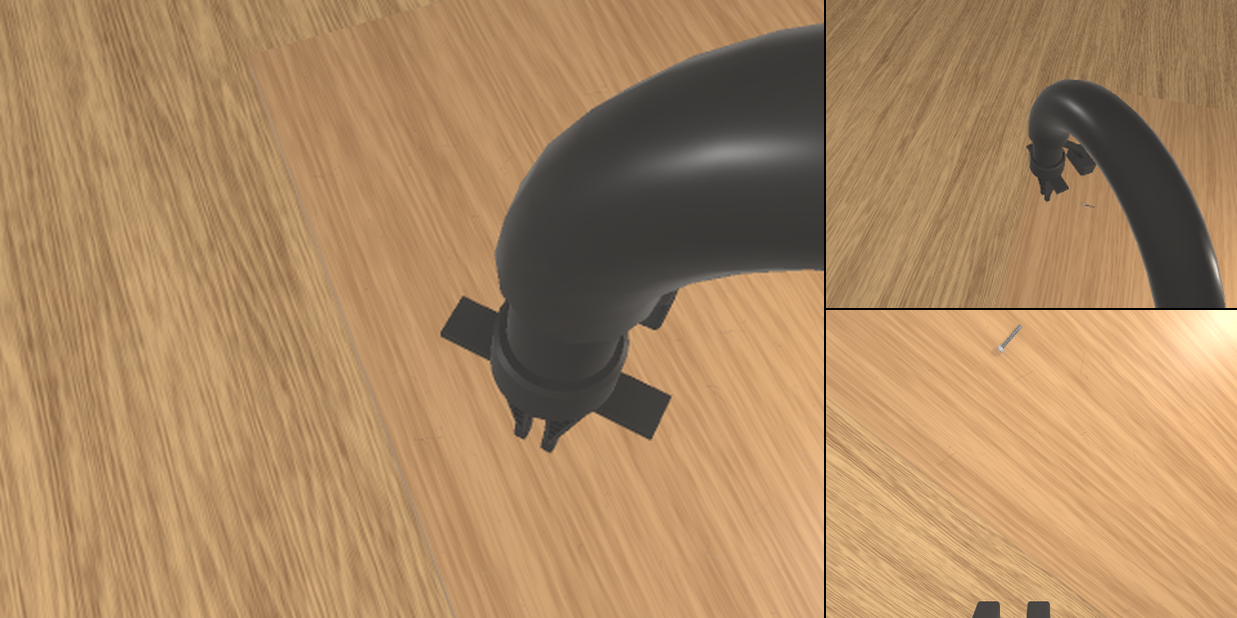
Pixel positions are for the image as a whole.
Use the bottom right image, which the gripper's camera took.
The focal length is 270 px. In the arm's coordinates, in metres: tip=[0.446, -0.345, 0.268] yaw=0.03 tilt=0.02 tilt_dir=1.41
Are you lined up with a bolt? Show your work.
Bolt: at (1009, 339)
Going straight down, the gripper lands at: (1033, 489)
Error right in the picture ≈ -0.022 m
Error up in the picture ≈ 0.151 m
Picture right, in the arm's axes = (cos(yaw), sin(yaw)) = (cos(0.03), sin(0.03)) = (1.000, 0.030)
Picture up, in the arm's axes = (-sin(yaw), cos(yaw)) = (-0.030, 1.000)
Move = error right * picture right + error up * picture up = -0.022 * (1.000, 0.030) + 0.151 * (-0.030, 1.000) = (-0.027, 0.150) m
Goal = tip + move = (0.446, -0.345) + (-0.027, 0.150) = (0.419, -0.195) m
Distance to move = sqrt((-0.027)^2 + 0.150^2) = 0.152 m
Lined up (within 0.02 m)? 0.152 >= 0.02, so no
